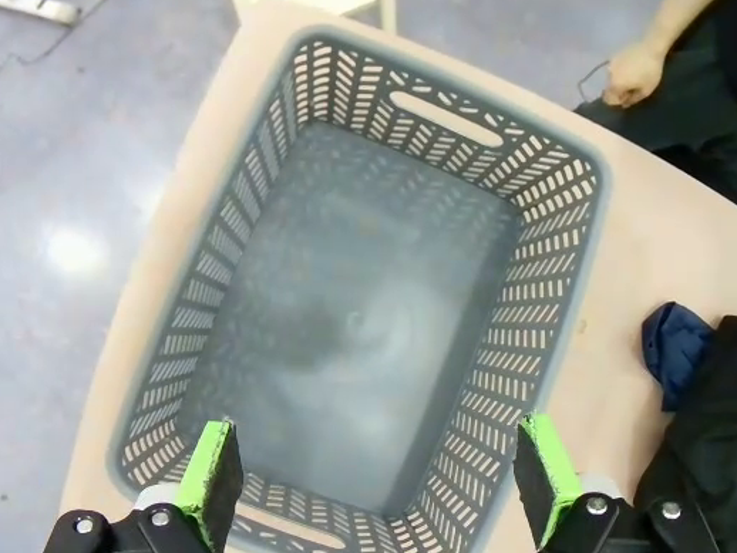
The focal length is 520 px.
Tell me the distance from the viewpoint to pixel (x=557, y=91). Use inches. 55.6
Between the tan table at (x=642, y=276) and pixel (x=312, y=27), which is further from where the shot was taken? tan table at (x=642, y=276)
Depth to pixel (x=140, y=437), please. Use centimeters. 29.0
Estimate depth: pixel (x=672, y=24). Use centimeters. 54.6
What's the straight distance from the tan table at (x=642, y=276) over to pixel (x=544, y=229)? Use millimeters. 143
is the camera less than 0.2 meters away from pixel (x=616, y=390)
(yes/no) No
